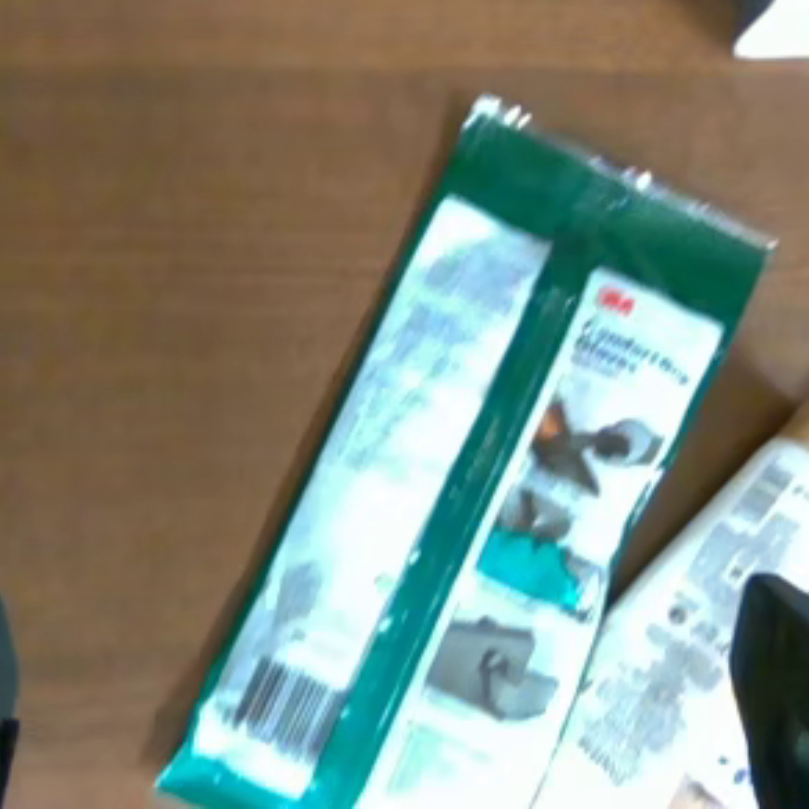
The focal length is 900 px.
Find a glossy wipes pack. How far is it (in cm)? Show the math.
Location: (392, 685)
Endpoints: (324, 443), (611, 575)
Apparent size = √((611 - 324)² + (575 - 443)²) = 316 px
Real size ≈ 12.5 cm
Depth = focal length · real size / apparent size = 900 · 12.5 / 316 = 35.6 cm
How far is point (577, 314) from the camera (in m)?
0.372
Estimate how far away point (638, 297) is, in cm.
37.5
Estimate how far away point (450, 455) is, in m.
0.362
